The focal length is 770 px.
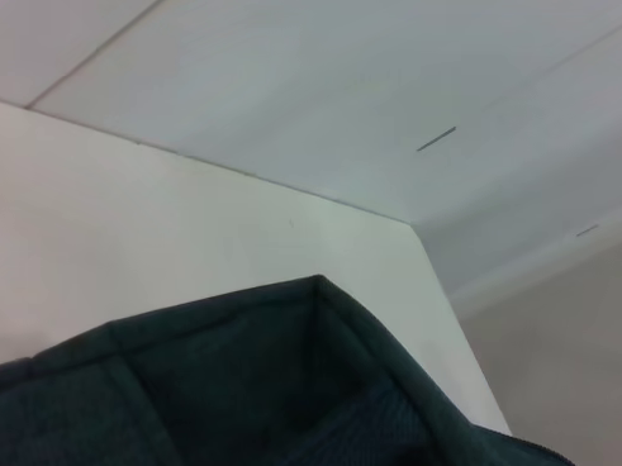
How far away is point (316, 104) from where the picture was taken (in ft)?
1.89

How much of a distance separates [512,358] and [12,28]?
1.33 m

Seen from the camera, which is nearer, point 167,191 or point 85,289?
point 85,289

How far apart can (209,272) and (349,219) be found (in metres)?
0.29

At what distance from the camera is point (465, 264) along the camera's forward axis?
1221mm

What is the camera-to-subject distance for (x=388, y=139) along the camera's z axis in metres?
0.68

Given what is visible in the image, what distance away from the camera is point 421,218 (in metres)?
0.94

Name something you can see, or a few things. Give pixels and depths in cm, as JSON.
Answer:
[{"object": "beige-grey wall", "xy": [606, 357], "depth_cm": 147.1}, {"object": "white panelled ceiling", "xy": [441, 55], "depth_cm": 56.8}]

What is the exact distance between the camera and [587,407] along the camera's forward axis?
148.8 cm

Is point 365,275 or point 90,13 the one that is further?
point 365,275

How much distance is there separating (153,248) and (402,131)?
0.27m

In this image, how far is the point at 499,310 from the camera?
5.147 ft

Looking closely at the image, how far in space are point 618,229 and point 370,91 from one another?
0.92 m

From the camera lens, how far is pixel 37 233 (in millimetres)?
424

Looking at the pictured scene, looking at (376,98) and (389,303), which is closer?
(376,98)

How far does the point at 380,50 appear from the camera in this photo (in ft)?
1.75

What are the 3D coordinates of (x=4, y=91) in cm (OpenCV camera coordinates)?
(-17.3, -8.0, 44.4)

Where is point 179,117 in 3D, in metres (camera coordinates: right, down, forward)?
(-0.090, -0.080, 0.532)
